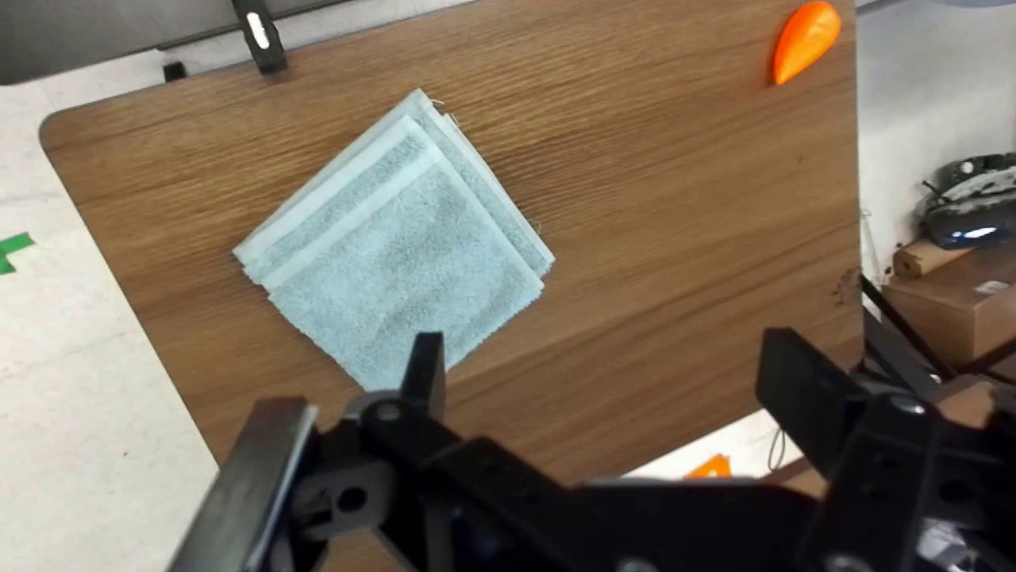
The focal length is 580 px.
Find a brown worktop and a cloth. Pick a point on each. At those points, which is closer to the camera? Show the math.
Brown worktop: at (675, 199), depth ≈ 49.8 cm
Cloth: at (405, 246), depth ≈ 43.6 cm
Comparison: 43.6 < 49.8
Closer: cloth
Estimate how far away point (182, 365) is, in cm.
41.8
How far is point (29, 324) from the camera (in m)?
0.957
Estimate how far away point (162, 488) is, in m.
1.090
